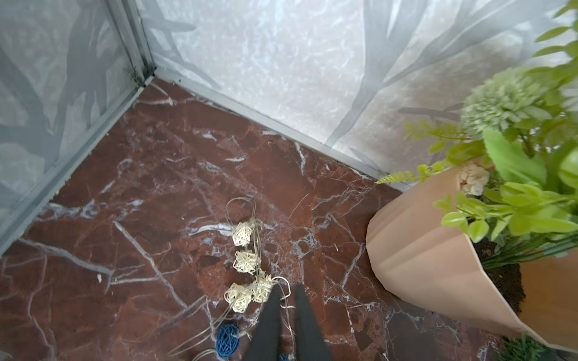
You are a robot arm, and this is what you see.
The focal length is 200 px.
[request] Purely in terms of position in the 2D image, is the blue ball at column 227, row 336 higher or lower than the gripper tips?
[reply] lower
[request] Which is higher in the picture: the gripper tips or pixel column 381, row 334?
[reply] the gripper tips
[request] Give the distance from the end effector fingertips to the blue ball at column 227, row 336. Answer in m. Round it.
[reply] 0.21 m
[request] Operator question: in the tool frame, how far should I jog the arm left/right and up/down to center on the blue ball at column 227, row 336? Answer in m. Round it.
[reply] left by 0.07 m / down by 0.18 m
